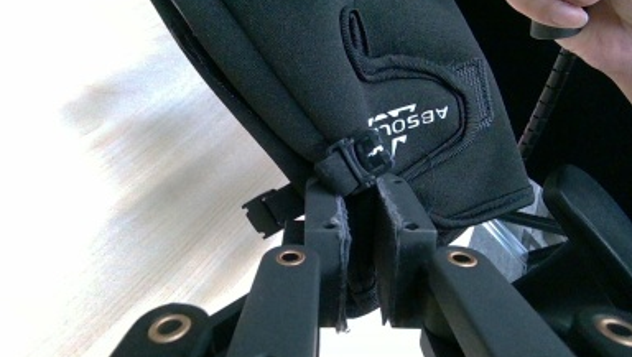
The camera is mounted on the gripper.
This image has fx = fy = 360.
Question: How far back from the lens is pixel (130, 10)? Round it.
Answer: around 21 cm

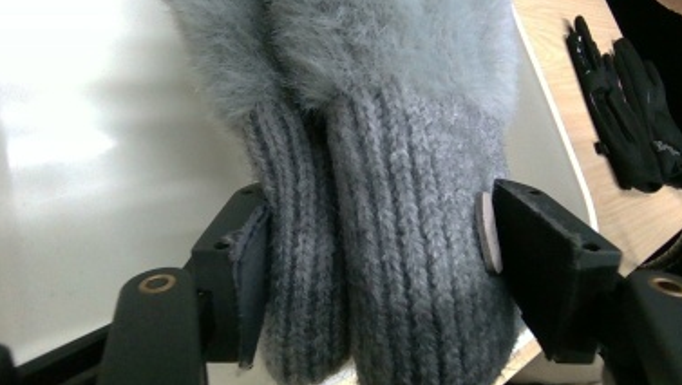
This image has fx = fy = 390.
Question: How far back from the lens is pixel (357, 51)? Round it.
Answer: around 8 cm

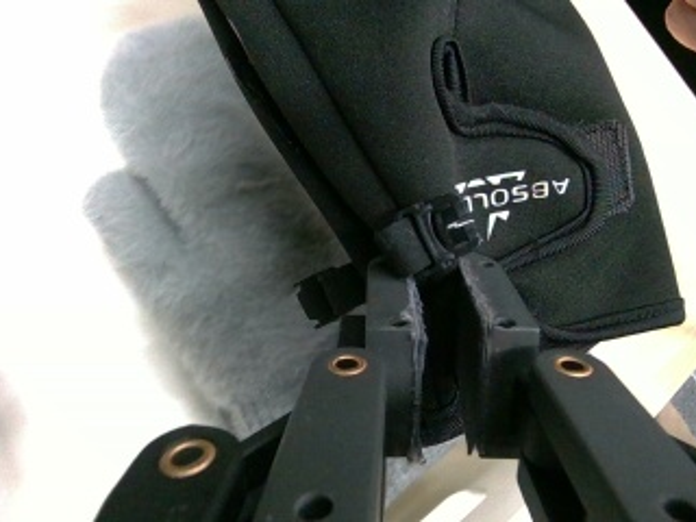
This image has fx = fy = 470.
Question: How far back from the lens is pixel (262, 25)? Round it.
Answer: around 9 cm

